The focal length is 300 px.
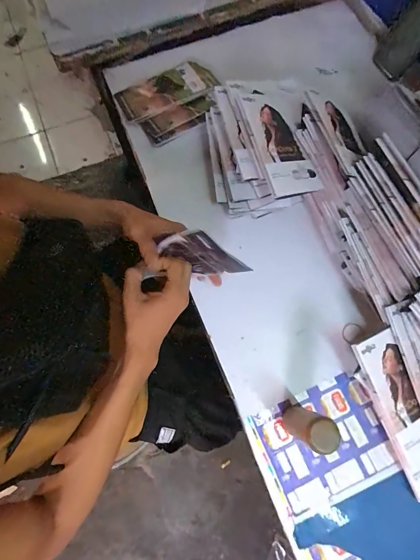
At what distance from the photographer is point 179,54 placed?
0.67m

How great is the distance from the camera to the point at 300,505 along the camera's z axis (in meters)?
0.42

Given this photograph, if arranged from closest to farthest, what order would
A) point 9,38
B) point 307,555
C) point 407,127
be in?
point 307,555 < point 407,127 < point 9,38

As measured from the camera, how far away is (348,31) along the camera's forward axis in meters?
0.69

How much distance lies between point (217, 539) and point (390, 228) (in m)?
1.17

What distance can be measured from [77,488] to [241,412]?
8.91 inches

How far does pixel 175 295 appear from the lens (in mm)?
372

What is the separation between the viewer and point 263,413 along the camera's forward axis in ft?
1.47

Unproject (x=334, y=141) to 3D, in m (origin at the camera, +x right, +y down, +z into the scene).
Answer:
(0.187, -0.209, 0.454)

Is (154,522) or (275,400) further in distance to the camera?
(154,522)

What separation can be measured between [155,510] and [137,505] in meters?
0.07

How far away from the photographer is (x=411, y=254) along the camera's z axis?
0.41 metres

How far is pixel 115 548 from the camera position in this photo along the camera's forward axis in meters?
1.06

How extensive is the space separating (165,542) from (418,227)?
1266 mm

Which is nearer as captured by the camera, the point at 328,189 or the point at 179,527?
the point at 328,189

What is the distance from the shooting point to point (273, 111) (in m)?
0.49

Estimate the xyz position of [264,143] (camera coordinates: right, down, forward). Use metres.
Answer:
(0.085, -0.213, 0.469)

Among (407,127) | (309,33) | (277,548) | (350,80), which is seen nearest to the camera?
(407,127)

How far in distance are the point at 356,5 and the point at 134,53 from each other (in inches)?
22.79

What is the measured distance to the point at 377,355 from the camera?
41.8 cm

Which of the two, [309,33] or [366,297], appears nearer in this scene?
[366,297]

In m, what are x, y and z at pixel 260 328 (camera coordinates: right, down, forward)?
(0.082, 0.078, 0.494)

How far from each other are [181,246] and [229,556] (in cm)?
117.4
